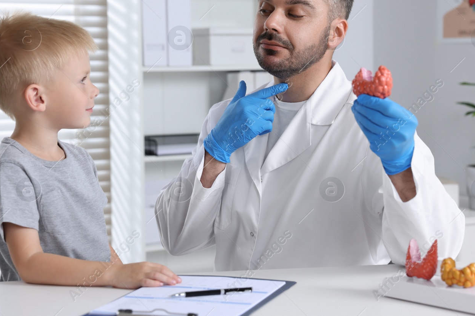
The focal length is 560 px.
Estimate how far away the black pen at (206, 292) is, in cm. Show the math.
Opposite edges: (171, 295), (252, 289)
Physical span parallel to the image plane ≈ 13.1 cm
Apparent span = √((252 − 171)² + (295 − 289)²) = 81 px
Depth = focal length × physical span ÷ apparent span = 560 × 13.1 ÷ 81 = 90.6 cm
